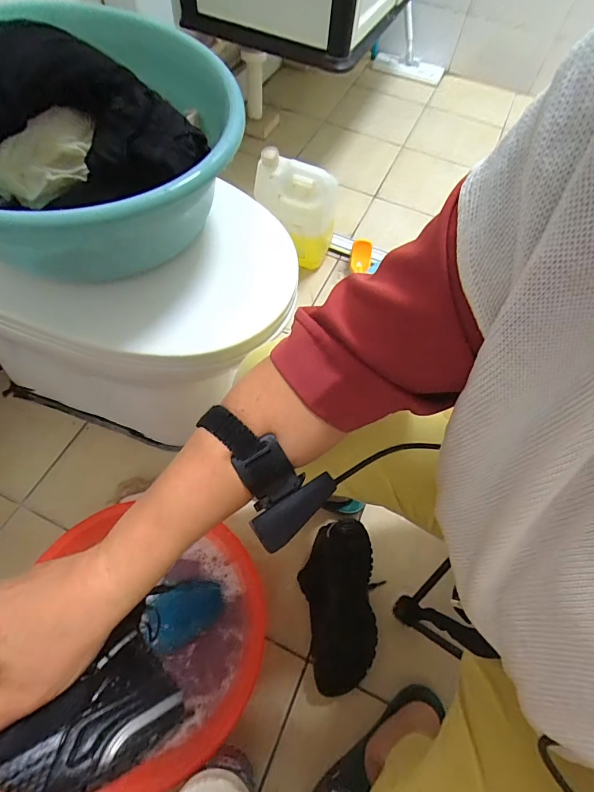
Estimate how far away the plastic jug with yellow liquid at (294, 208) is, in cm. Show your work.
Endpoints: (301, 161), (301, 269)
Physical size ~ 26.9 cm
Apparent size = 269 - 161 = 108 px
Focal length ~ 400 px
Distance = focal length * physical size / apparent size = 400 * 26.9 / 108 = 99.6 cm
